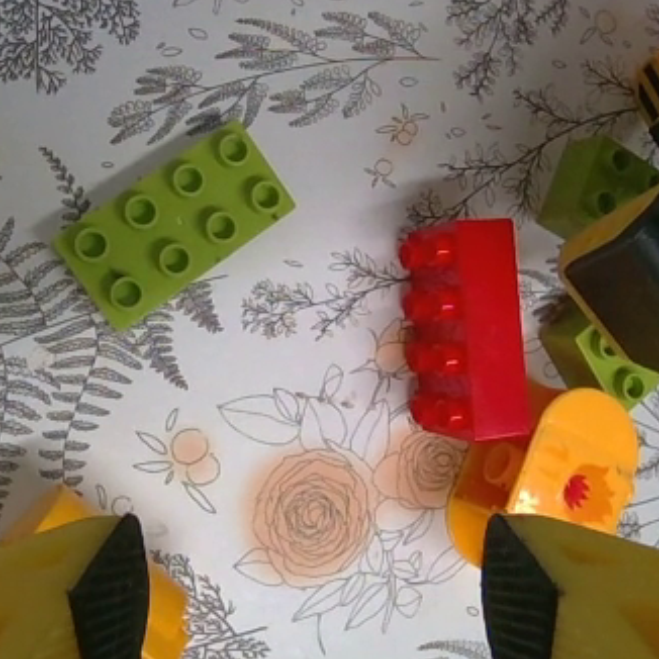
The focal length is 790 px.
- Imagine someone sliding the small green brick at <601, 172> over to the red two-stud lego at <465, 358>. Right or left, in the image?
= left
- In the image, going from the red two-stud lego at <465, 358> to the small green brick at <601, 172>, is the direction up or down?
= up
